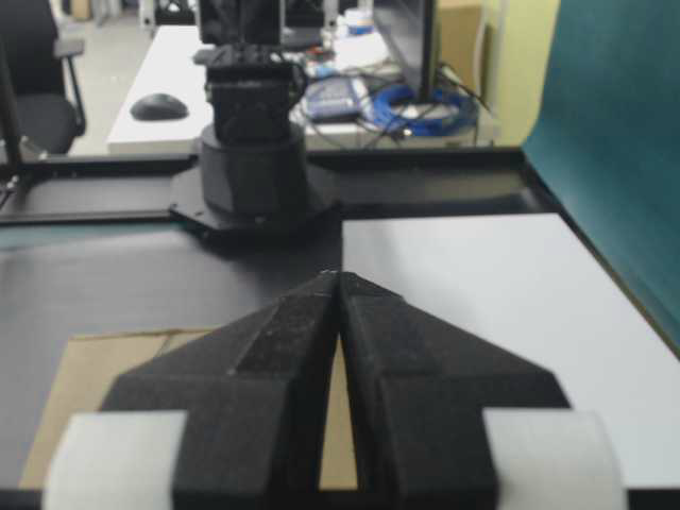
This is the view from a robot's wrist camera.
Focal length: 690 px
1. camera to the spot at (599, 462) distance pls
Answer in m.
0.070 m
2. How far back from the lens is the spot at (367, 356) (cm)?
9.8 cm
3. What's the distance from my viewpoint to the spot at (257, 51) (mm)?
710 mm
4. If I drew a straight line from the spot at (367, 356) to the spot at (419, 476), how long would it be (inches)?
0.9 in
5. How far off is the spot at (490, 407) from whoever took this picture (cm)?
7.9 cm
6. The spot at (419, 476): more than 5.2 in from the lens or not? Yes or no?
no
